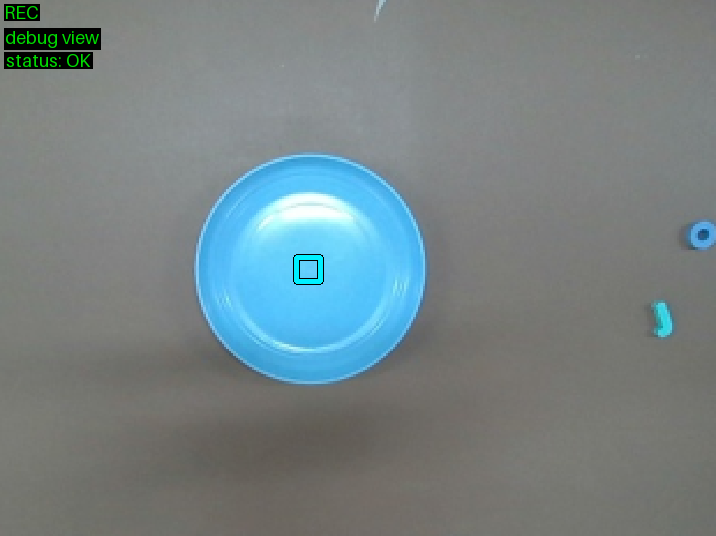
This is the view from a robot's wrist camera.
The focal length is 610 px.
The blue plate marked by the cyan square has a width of 199 millimeters.
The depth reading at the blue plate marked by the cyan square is 541 millimeters.
